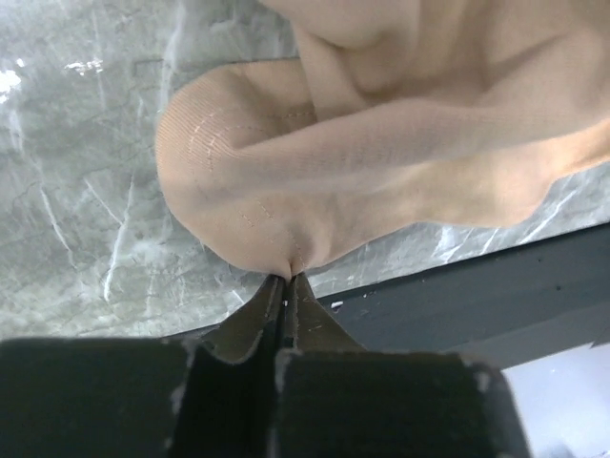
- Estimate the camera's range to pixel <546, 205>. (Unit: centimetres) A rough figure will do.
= 16
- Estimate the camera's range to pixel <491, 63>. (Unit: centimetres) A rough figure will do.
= 10
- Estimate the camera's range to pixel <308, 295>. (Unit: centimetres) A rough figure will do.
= 11
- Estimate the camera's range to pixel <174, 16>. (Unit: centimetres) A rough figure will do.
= 9
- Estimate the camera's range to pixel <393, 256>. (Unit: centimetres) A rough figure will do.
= 16
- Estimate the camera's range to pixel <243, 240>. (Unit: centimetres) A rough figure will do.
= 13
